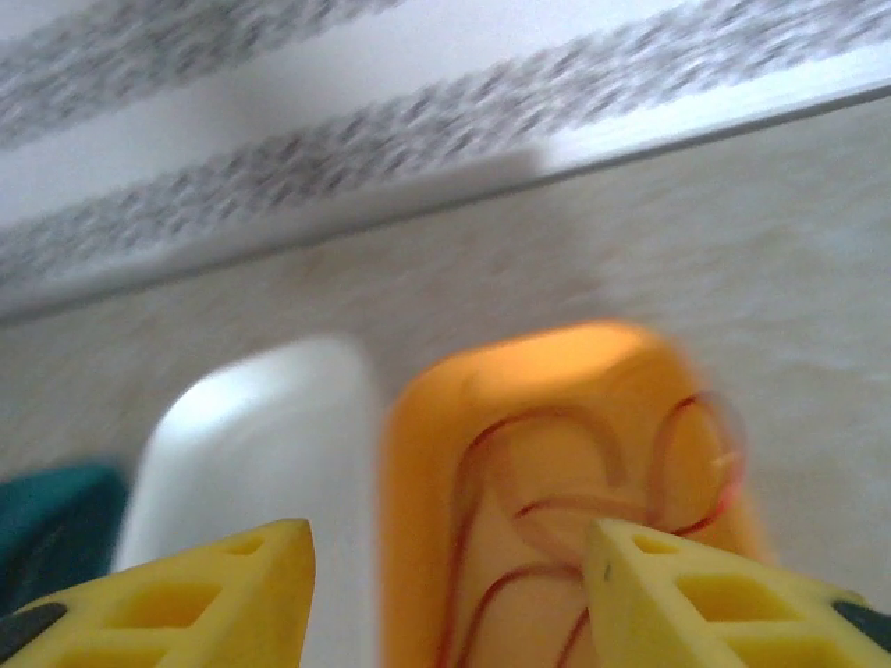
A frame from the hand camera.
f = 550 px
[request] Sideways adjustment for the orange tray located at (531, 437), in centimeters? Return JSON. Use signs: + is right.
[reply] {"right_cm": 5.3}
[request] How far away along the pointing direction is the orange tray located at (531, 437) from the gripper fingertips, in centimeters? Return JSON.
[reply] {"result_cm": 20.8}
